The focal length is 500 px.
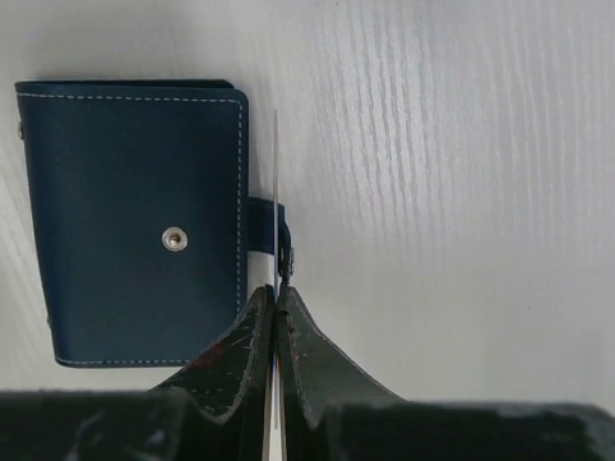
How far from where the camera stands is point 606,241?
0.210 m

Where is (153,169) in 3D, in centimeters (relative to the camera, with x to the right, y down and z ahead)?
(-5.2, -2.1, 16.6)

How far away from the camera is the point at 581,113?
192mm

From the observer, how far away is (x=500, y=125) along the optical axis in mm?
191

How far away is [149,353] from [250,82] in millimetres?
107

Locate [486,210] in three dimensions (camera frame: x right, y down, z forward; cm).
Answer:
(7.1, -0.8, 20.1)

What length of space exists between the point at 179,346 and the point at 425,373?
0.109 m

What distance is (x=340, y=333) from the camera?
0.698 feet

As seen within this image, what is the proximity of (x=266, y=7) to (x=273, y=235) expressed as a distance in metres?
0.081

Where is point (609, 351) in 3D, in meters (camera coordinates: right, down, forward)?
(0.136, 0.055, 0.229)

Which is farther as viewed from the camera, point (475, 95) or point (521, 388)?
point (521, 388)

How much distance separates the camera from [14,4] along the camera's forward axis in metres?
0.162

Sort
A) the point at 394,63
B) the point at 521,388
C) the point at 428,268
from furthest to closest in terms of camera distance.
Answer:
the point at 521,388
the point at 428,268
the point at 394,63

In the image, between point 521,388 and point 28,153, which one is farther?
point 521,388

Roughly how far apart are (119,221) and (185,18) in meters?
0.073

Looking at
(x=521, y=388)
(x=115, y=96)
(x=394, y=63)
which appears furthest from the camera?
(x=521, y=388)

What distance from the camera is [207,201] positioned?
0.564 feet

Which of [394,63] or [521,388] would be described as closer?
[394,63]

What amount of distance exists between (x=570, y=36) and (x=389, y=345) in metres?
0.138

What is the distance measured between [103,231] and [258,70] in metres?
0.078

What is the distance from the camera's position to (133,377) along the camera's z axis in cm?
21.1

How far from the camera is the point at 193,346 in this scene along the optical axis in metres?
0.188

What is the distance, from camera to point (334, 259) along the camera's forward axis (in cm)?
20.2
